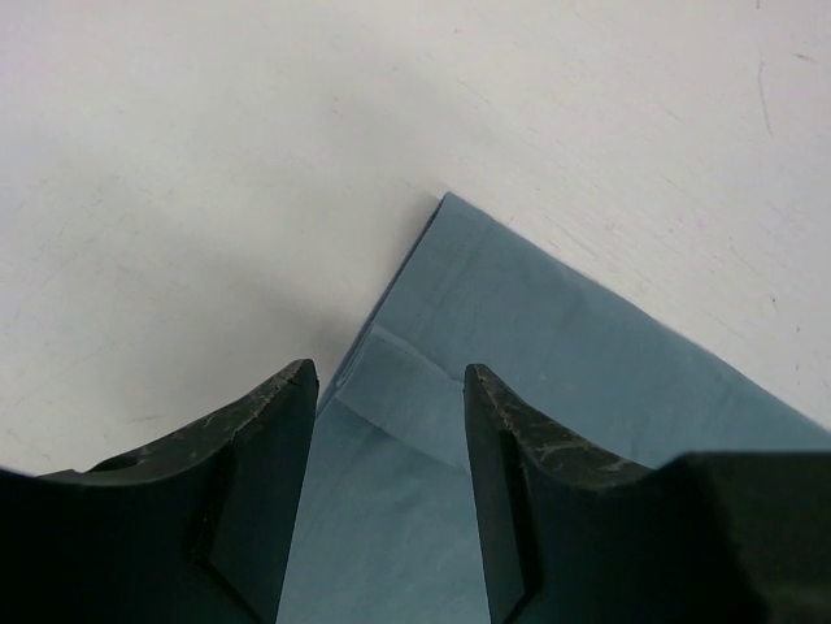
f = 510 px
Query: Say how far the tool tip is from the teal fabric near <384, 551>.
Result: 4.6 in
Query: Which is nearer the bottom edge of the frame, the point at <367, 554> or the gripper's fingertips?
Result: the point at <367, 554>
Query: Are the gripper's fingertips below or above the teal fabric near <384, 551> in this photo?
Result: above
